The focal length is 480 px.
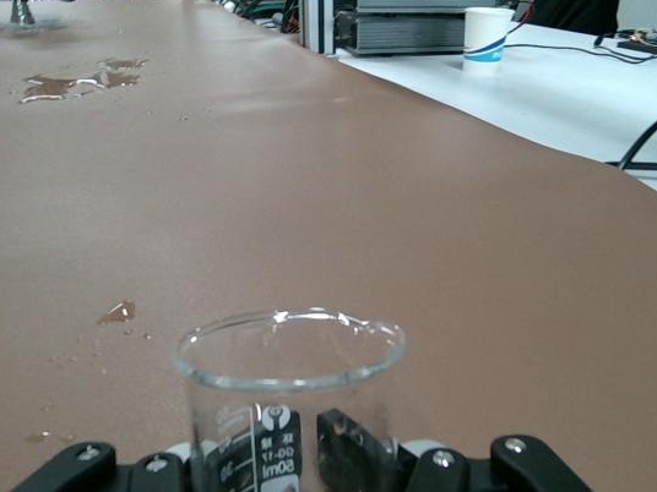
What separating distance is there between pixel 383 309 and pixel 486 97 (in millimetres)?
447

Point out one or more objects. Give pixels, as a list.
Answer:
- glass cup [287, 398]

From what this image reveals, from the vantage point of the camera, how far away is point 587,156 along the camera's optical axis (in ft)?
1.330

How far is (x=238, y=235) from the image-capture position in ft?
0.901

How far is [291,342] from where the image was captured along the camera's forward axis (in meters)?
0.195

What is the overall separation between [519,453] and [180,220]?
23.7 centimetres

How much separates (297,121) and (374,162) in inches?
4.68

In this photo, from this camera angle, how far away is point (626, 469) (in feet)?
0.489

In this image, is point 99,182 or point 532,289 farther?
point 99,182

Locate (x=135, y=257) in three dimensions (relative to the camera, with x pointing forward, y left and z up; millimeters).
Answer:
(255, 102, -6)

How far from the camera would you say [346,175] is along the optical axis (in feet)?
1.133

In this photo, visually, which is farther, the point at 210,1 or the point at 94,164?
the point at 210,1

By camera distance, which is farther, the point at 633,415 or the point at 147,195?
the point at 147,195

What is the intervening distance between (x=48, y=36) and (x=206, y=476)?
1.027 metres

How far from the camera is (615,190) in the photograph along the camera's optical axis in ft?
1.056

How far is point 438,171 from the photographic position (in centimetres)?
35.1

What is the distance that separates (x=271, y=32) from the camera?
3.078 feet

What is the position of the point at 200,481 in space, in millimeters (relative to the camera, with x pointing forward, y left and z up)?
(103, 27, -51)
